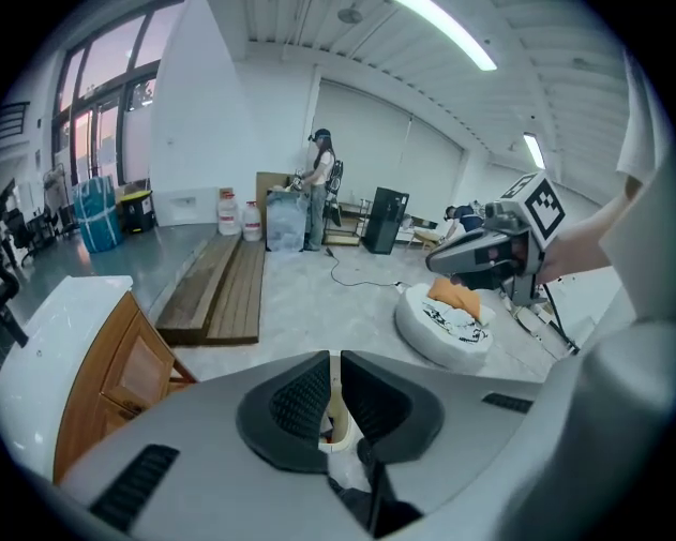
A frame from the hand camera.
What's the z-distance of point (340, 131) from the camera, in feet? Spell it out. seven feet
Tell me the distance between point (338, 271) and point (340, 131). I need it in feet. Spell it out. seven feet
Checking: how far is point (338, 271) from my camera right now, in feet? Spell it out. seven feet
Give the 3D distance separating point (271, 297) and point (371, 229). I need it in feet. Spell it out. seven feet
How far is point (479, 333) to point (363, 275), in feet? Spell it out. five feet
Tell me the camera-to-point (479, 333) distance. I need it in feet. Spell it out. three feet
